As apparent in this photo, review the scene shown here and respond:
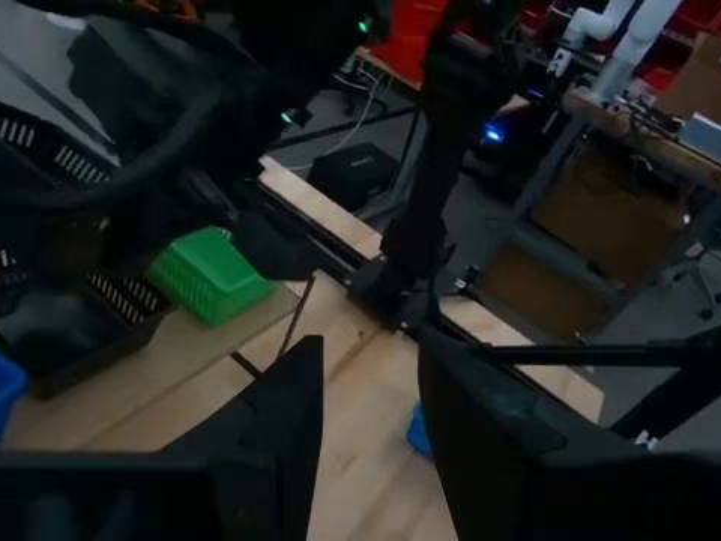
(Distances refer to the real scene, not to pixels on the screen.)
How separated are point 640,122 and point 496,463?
87.71 inches

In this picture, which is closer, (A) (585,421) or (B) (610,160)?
(A) (585,421)

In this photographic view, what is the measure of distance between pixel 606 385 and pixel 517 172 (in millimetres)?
1720

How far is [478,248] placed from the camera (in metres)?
2.771

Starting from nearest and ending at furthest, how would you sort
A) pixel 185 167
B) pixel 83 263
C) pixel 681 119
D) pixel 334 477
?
pixel 185 167 → pixel 83 263 → pixel 334 477 → pixel 681 119

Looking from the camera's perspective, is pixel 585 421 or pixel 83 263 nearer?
pixel 585 421

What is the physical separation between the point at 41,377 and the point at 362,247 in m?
0.622

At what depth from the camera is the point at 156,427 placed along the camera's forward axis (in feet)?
1.576

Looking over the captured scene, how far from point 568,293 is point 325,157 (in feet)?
4.513

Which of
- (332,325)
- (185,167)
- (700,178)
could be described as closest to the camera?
(185,167)

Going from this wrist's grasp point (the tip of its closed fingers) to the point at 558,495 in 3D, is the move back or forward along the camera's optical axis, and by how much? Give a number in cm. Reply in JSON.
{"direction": "back", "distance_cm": 5.4}

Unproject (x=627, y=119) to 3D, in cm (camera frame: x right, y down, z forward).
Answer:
(100.9, -57.2, 189.8)

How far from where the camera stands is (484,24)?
443 mm

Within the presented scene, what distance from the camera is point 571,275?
2.274m

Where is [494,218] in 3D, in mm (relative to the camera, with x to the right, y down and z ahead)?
(852, -330, 3157)

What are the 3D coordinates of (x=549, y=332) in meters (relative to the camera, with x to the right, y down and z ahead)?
(0.949, 0.316, 2.508)

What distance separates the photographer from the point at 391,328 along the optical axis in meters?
0.740

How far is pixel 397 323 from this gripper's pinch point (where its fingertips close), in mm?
629

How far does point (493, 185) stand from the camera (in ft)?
11.481

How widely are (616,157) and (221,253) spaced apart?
7.105ft

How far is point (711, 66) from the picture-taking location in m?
2.118

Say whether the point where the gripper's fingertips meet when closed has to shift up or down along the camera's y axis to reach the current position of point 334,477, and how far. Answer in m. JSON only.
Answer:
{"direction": "down", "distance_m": 0.203}

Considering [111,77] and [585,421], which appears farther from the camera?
[111,77]

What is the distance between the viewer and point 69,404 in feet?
1.059

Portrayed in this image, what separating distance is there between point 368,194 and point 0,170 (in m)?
2.359

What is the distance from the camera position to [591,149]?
2.125 meters

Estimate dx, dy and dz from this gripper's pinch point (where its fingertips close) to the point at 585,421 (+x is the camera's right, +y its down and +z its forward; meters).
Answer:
(0.027, 0.001, -0.041)
